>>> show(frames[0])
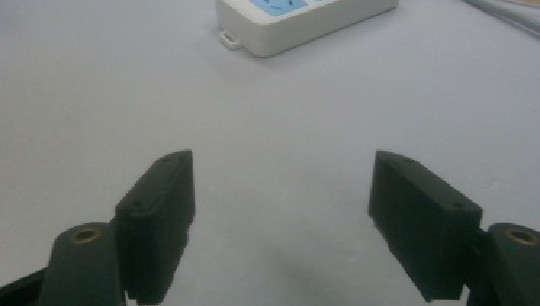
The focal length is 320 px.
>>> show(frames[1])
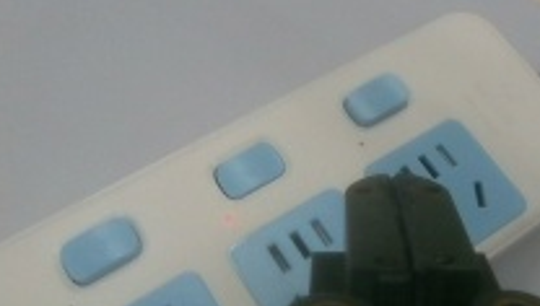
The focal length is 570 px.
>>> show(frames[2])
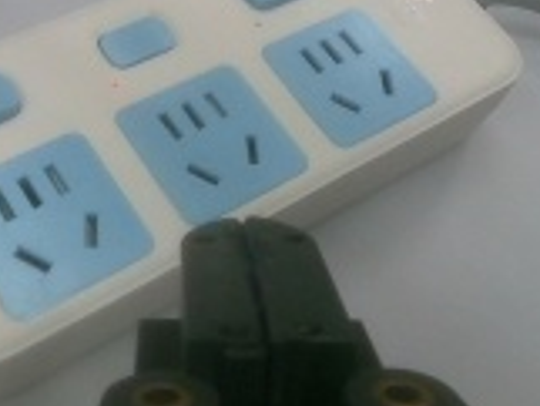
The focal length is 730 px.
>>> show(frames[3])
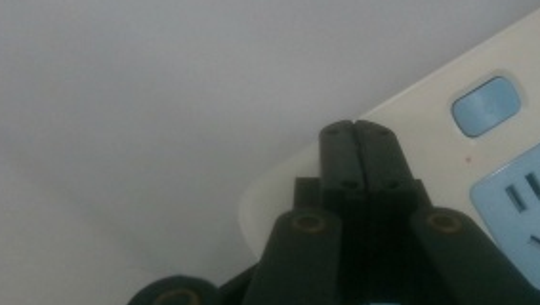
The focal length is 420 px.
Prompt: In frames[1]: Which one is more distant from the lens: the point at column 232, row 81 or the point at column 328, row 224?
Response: The point at column 232, row 81

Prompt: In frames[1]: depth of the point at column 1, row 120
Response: 19.6cm

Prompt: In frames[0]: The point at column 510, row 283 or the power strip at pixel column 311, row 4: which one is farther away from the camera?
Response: The power strip at pixel column 311, row 4

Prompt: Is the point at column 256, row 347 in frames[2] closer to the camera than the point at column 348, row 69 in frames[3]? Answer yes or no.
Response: Yes

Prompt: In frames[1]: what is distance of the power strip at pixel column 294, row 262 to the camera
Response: 14.1cm

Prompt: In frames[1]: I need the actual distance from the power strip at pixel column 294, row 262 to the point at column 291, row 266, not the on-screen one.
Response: 0.1cm

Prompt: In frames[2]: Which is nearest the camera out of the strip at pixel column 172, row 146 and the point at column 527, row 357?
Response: The strip at pixel column 172, row 146

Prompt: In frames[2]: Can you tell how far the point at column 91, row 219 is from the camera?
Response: 15.1cm

